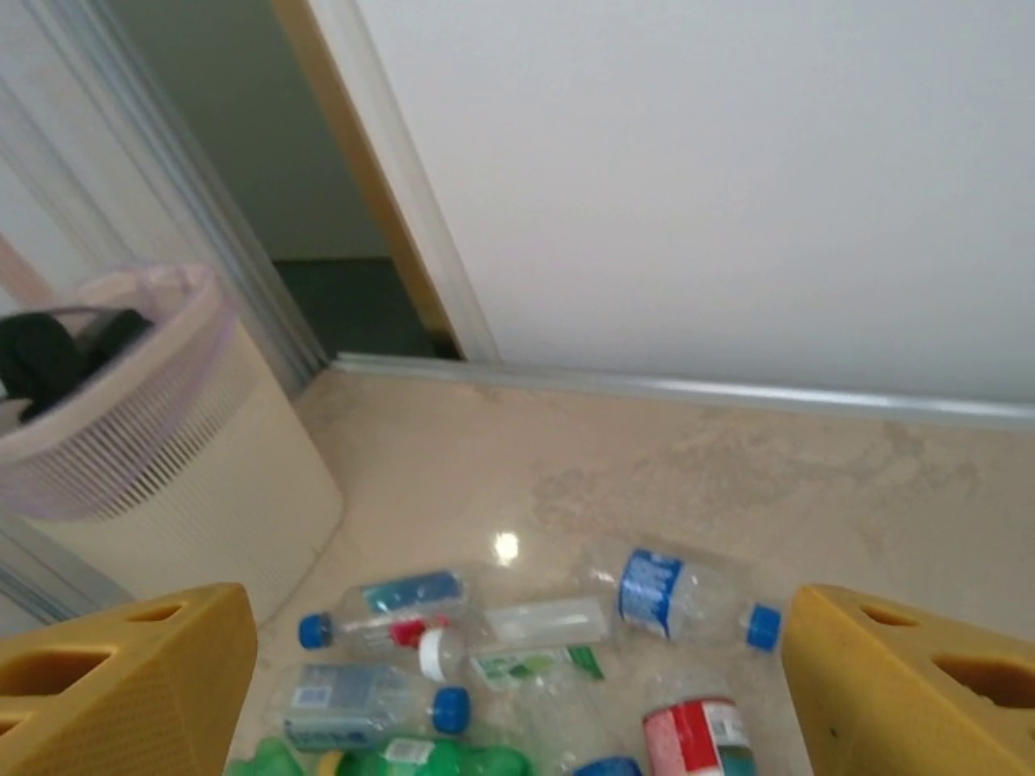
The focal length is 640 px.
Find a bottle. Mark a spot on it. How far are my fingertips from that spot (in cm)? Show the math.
Where the fingertips would meet: pixel (518, 613), depth ~ 9.4 cm
Bottle: pixel (681, 598), depth ~ 47.0 cm
Forward = object depth - fingertip depth = 47.0 - 9.4 = 37.6 cm
Right of the fingertips ~ 12.4 cm
Down from the fingertips ~ 12.5 cm
Distance = sqrt(forward**2 + right**2 + down**2) = sqrt(37.6**2 + 12.4**2 + 12.5**2) = 41.5 cm
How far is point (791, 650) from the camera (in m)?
0.09
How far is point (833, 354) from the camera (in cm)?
68.6
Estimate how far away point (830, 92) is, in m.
0.52
